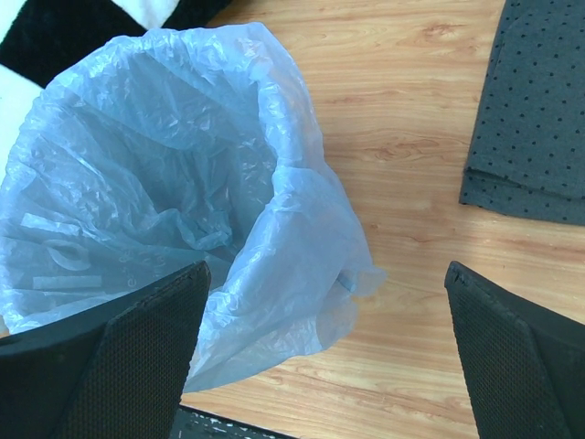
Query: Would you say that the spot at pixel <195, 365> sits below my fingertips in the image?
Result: Yep.
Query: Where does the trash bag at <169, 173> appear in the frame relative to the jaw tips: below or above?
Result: Above.
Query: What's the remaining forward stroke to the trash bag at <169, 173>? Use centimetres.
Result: 21.1 centimetres.
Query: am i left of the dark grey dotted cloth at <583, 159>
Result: Yep.
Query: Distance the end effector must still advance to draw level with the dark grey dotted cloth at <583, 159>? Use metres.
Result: 0.243 metres.
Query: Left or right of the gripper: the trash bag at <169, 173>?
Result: Left.
